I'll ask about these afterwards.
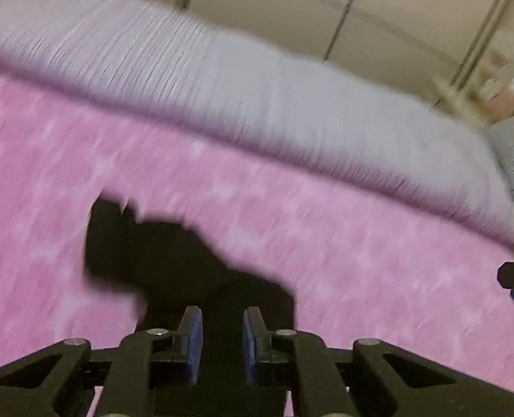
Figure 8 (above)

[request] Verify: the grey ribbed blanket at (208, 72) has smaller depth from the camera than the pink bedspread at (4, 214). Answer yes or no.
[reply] No
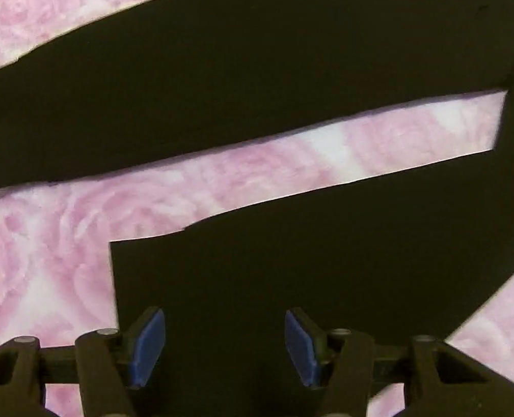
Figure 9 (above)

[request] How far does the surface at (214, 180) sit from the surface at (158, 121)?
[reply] Going straight from the surface at (158, 121) to the surface at (214, 180) covers 65 millimetres.
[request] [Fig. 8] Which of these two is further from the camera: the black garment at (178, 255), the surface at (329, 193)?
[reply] Between the black garment at (178, 255) and the surface at (329, 193), the object deeper in the scene is the surface at (329, 193).
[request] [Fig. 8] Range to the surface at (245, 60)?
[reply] In camera coordinates, the surface at (245, 60) has a depth of 1123 millimetres.
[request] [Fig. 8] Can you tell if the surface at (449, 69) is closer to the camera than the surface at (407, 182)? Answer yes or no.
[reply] No
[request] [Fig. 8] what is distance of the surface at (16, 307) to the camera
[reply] The distance between the lens and the surface at (16, 307) is 512 millimetres.
